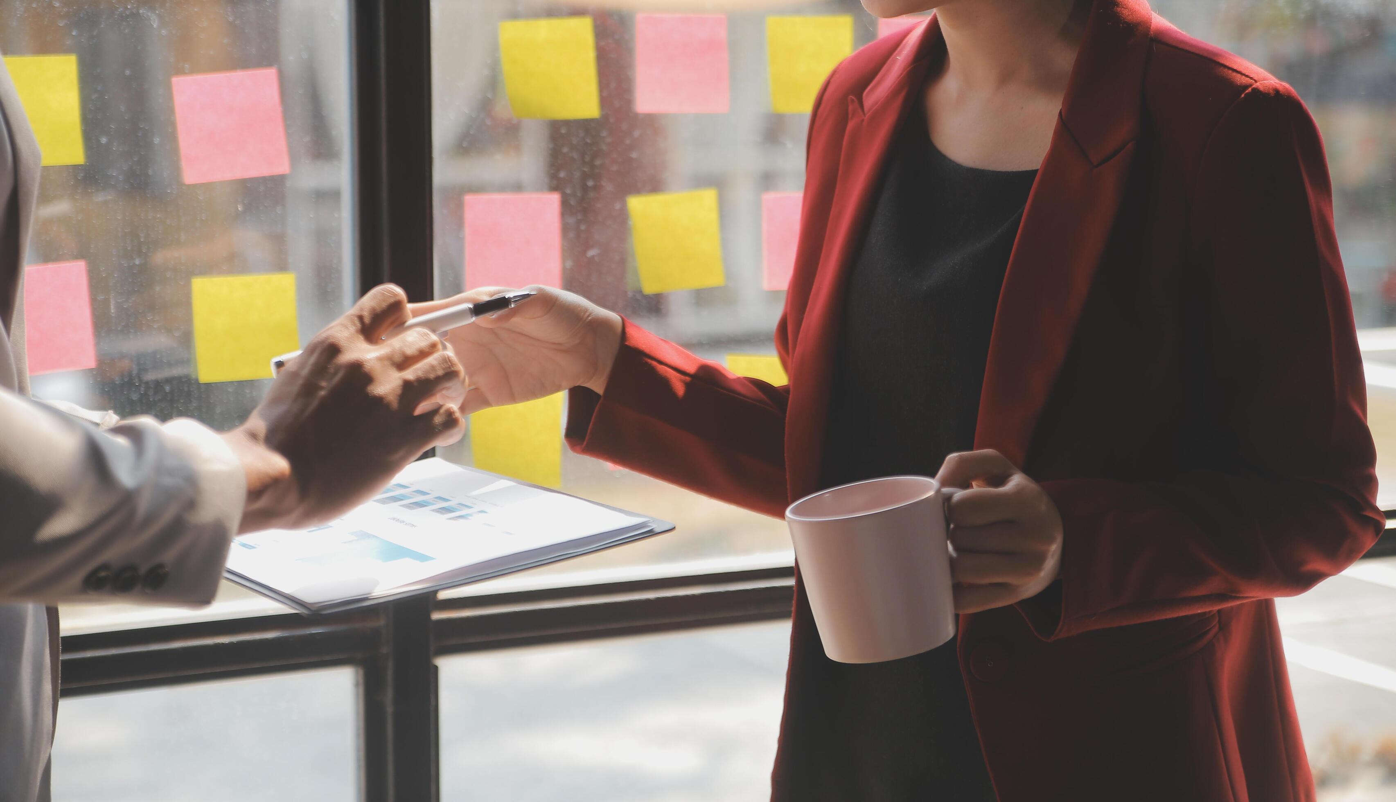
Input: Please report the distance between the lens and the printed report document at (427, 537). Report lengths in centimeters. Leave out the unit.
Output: 94.3
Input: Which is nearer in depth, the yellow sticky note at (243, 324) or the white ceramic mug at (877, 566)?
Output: white ceramic mug
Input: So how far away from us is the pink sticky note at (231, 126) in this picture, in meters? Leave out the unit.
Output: 1.173
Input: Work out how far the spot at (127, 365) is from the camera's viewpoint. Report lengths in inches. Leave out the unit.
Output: 46.2
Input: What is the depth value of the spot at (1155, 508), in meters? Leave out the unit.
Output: 0.848
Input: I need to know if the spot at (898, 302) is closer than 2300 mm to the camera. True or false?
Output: True.
